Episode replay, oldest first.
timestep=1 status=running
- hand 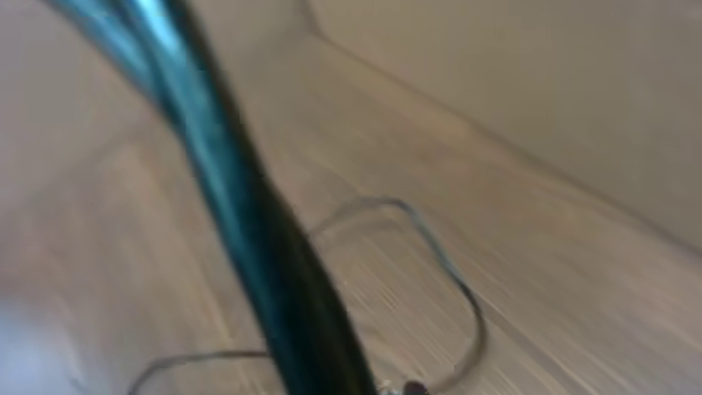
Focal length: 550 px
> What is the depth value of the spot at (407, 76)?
31.2 inches
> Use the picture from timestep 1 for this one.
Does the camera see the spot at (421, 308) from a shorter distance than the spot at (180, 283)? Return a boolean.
true
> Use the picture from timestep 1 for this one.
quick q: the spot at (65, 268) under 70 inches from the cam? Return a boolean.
true
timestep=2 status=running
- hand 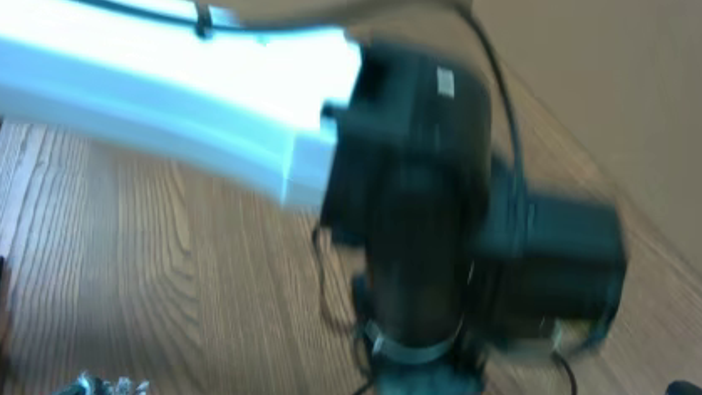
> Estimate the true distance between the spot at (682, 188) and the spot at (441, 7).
24.3 inches
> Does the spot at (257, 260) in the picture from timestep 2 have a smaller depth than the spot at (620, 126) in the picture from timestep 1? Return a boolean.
false
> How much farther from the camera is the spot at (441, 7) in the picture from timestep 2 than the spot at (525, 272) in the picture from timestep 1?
21.3 inches
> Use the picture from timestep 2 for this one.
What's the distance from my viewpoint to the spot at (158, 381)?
21.0 inches
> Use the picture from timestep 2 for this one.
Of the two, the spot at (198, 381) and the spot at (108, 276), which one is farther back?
the spot at (108, 276)
